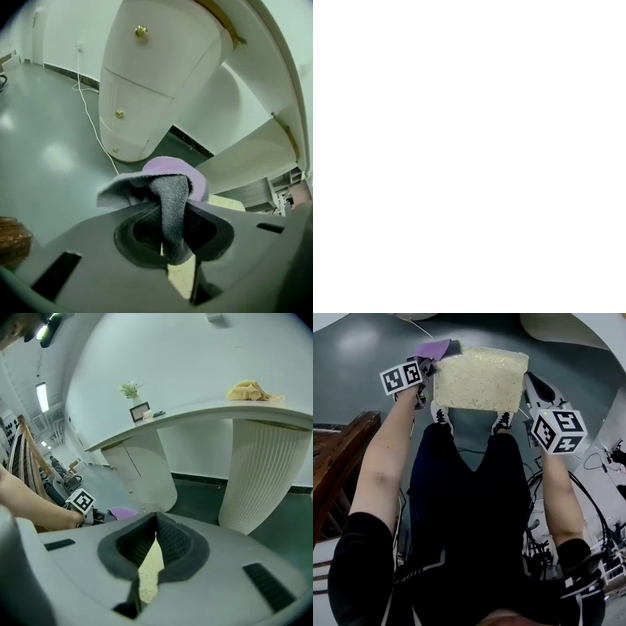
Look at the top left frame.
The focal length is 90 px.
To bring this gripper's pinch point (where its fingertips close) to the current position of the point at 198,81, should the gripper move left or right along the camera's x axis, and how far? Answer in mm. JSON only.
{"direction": "right", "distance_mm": 95}

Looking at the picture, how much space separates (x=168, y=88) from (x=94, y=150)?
567mm

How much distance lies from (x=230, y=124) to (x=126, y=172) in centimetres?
90.7

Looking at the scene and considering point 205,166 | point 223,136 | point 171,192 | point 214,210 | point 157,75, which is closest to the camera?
point 214,210

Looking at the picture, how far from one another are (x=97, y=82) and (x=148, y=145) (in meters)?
0.943

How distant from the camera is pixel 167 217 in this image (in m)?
0.076

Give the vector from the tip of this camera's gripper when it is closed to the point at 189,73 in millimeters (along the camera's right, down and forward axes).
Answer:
(52, -264, 66)

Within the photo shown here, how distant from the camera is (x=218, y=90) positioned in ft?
1.583

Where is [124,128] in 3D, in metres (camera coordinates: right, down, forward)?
(-0.119, -0.106, 0.334)

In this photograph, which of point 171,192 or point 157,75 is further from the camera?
point 157,75

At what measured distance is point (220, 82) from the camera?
1.428ft

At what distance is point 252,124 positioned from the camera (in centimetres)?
52.1

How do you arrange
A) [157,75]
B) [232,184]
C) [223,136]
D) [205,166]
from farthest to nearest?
1. [223,136]
2. [205,166]
3. [232,184]
4. [157,75]

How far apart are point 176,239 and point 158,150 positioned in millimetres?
688

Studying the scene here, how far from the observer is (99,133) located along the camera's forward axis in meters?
0.609

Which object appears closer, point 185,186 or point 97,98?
point 185,186

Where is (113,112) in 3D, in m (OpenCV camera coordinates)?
(-0.147, -0.145, 0.283)

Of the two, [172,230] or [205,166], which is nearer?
[172,230]

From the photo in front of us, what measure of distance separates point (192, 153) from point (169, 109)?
72.3 centimetres

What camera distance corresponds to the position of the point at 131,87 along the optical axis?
20.5 centimetres

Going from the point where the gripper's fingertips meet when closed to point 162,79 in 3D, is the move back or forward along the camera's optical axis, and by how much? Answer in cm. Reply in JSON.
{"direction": "forward", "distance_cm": 7.8}

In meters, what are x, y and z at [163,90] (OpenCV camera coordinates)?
(0.013, -0.176, 0.215)

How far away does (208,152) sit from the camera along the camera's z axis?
0.938 m

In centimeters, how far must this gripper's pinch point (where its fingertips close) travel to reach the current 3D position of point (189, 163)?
78.4

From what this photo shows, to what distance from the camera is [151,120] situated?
12.29 inches

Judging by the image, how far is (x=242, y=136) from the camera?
2.089 ft

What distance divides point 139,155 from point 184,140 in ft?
1.844
